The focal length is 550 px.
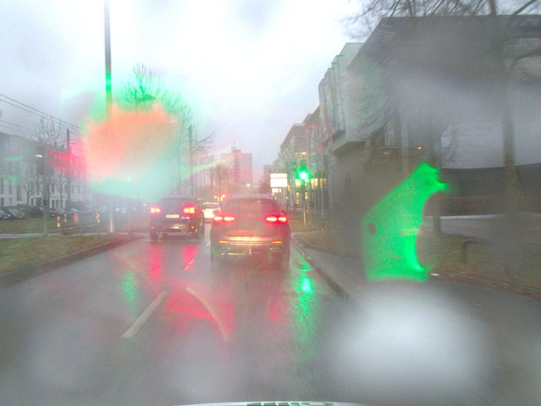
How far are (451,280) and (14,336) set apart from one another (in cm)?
694

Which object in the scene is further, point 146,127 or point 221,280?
point 146,127

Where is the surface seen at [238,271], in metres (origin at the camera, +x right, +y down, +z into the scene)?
(-0.70, 1.40, 11.76)

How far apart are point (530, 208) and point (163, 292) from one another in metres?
43.0

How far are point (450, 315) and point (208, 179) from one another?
6428mm

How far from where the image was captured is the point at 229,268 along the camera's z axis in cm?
1172

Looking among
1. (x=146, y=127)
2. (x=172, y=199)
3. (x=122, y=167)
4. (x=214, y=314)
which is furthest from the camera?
(x=146, y=127)

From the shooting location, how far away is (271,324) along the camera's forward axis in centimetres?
1174

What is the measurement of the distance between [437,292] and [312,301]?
3.63 m

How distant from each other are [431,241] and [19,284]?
1113 centimetres

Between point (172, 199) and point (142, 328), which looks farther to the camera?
point (172, 199)

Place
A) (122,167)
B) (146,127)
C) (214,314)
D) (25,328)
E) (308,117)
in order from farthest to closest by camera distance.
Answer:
(308,117) → (146,127) → (122,167) → (214,314) → (25,328)

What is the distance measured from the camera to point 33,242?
1790 centimetres

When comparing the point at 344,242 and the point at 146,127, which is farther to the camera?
the point at 146,127

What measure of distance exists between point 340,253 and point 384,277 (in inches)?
171

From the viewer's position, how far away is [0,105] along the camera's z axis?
33.8m

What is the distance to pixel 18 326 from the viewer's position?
6566 millimetres

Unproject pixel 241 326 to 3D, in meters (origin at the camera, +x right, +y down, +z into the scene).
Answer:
(-0.62, 2.52, 11.70)

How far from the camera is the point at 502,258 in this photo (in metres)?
11.5

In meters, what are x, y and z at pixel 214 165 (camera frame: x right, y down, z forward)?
(-1.22, -0.78, 11.78)

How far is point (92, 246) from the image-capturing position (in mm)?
15788

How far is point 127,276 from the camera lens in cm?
1080

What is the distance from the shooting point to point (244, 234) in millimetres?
11836
